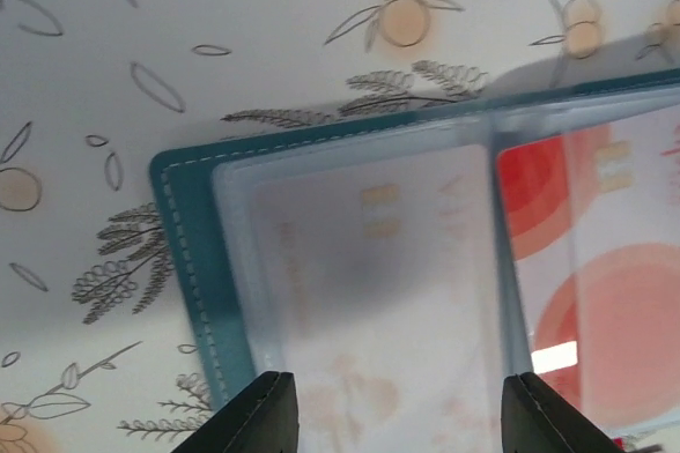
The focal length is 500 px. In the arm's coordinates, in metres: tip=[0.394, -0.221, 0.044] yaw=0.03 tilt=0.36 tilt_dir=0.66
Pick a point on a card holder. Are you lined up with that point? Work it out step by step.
Card holder: at (303, 294)
Going straight down, the gripper lands at: (364, 327)
Offset right in the picture ≈ -0.015 m
Offset up in the picture ≈ 0.010 m
Picture right, in the arm's axes = (cos(yaw), sin(yaw)) = (cos(0.03), sin(0.03)) = (1.000, 0.030)
Picture up, in the arm's axes = (-sin(yaw), cos(yaw)) = (-0.030, 1.000)
Move = offset right × picture right + offset up × picture up = -0.015 × (1.000, 0.030) + 0.010 × (-0.030, 1.000) = (-0.015, 0.010) m
Goal = tip + move = (0.394, -0.221) + (-0.015, 0.010) = (0.379, -0.211) m
Length of the move = √((-0.015)² + 0.010²) = 0.018 m
Lined up (within 0.02 m)? 0.018 < 0.02, so yes
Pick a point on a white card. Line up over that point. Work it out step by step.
White card: at (375, 230)
Going straight down, the gripper lands at: (364, 327)
Offset right in the picture ≈ 0.003 m
Offset up in the picture ≈ 0.025 m
Picture right, in the arm's axes = (cos(yaw), sin(yaw)) = (cos(0.03), sin(0.03)) = (1.000, 0.030)
Picture up, in the arm's axes = (-sin(yaw), cos(yaw)) = (-0.030, 1.000)
Move = offset right × picture right + offset up × picture up = 0.003 × (1.000, 0.030) + 0.025 × (-0.030, 1.000) = (0.002, 0.025) m
Goal = tip + move = (0.394, -0.221) + (0.002, 0.025) = (0.396, -0.196) m
Length of the move = √(0.002² + 0.025²) = 0.025 m
Lined up before moving (within 0.02 m)? 0.025 ≥ 0.02, so no
